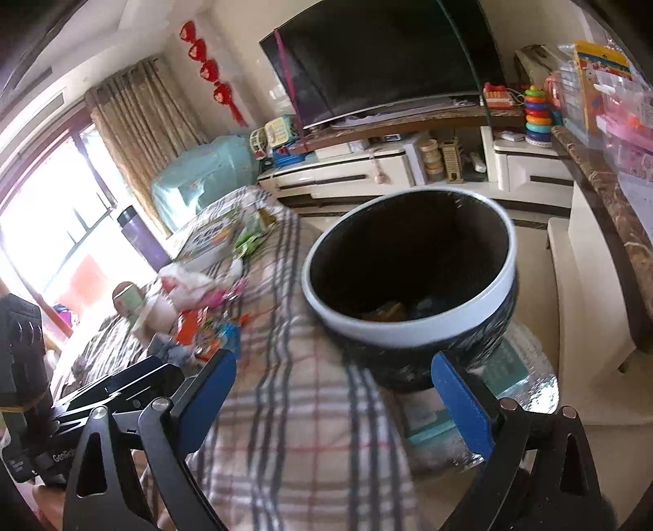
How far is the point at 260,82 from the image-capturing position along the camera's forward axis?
4.349ft

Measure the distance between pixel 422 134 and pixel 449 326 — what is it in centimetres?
113.7

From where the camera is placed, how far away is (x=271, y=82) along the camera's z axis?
4.249ft

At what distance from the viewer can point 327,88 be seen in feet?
3.467

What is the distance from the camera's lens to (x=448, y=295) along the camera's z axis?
0.973ft

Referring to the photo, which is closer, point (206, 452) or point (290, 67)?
point (206, 452)

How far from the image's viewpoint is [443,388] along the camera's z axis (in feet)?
0.312

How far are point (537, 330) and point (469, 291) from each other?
0.452m

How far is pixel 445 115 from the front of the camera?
0.769 metres

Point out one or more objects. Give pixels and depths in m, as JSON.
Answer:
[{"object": "bin", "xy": [387, 331], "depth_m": 0.153}]

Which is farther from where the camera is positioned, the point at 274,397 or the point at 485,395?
the point at 274,397

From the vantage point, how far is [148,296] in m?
0.467

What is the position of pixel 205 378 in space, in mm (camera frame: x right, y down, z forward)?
(-49, 38, 83)

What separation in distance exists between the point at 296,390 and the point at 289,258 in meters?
0.176

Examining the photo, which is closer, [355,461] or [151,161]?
[355,461]

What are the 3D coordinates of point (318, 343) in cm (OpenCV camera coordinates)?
(-1.1, 5.2, 20.5)

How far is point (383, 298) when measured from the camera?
321mm

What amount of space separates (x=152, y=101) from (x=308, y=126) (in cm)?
167.8
